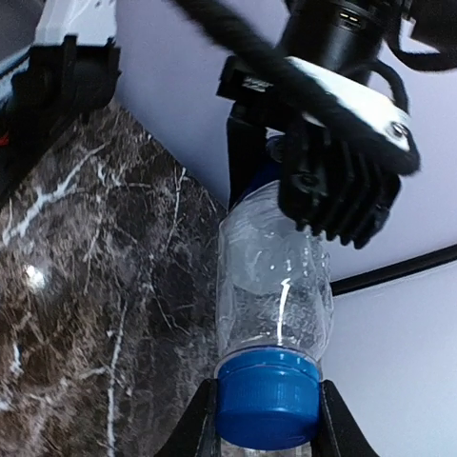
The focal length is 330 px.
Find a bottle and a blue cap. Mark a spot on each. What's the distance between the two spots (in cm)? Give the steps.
Bottle: at (273, 308), depth ≈ 9.4 cm
Blue cap: at (268, 385), depth ≈ 7.5 cm
Difference across the image ≈ 1.6 cm
Depth difference = 9.4 - 7.5 = 1.9 cm
Distance = sqrt(difference across the image^2 + depth difference^2) = sqrt(1.6^2 + 1.9^2) = 2.5 cm
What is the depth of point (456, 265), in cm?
70.4
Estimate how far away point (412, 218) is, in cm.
65.5
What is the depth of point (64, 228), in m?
0.316
